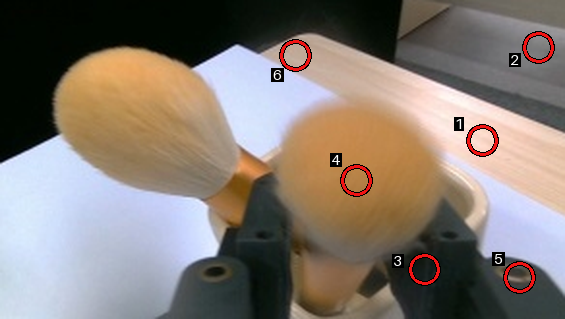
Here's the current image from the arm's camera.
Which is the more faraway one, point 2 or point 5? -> point 2
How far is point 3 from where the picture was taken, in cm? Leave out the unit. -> 7.0
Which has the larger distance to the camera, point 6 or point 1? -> point 6
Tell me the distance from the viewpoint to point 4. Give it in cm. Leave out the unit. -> 6.4
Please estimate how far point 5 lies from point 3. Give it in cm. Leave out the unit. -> 1.5
